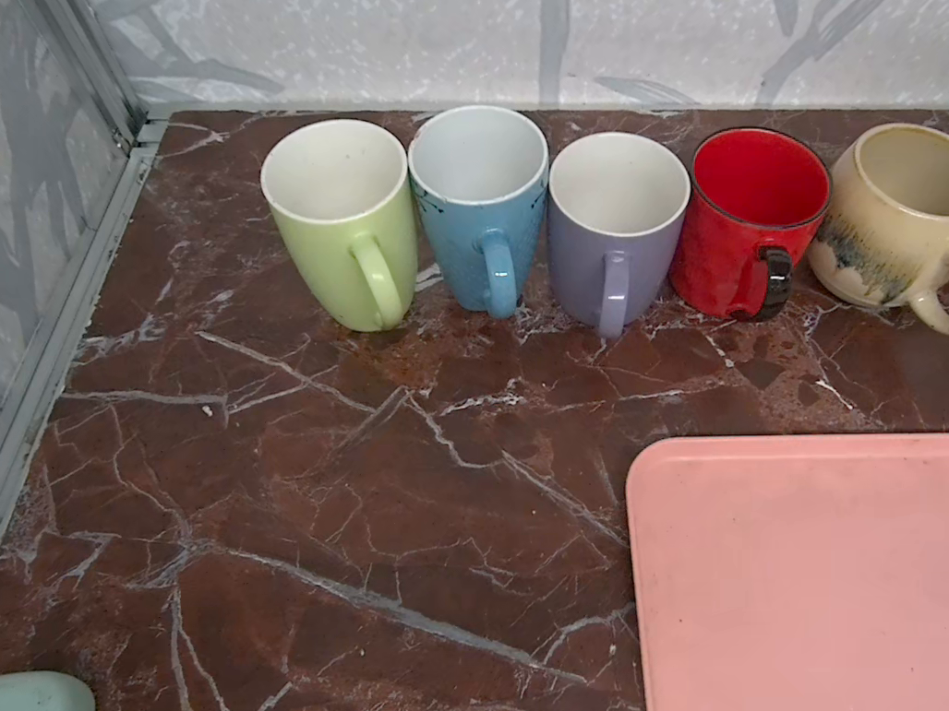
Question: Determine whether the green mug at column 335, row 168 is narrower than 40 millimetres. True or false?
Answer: False

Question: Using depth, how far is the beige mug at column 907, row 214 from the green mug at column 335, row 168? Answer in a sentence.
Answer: The direct distance between the beige mug at column 907, row 214 and the green mug at column 335, row 168 works out to 346 millimetres.

